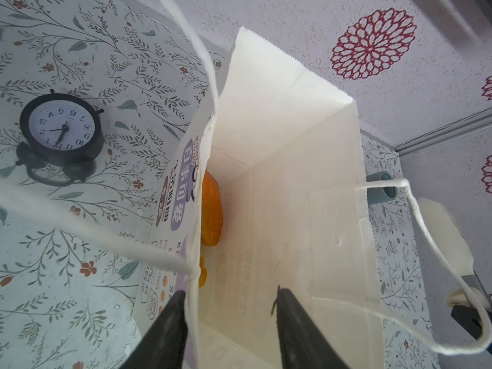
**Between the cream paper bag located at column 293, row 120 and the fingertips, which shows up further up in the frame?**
the cream paper bag located at column 293, row 120

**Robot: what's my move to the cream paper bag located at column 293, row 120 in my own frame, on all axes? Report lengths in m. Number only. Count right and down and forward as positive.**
+0.058, -0.048, +0.143

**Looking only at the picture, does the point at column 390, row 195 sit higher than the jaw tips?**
yes

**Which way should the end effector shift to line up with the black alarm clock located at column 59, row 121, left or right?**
left

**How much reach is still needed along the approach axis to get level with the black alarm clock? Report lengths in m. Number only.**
0.229

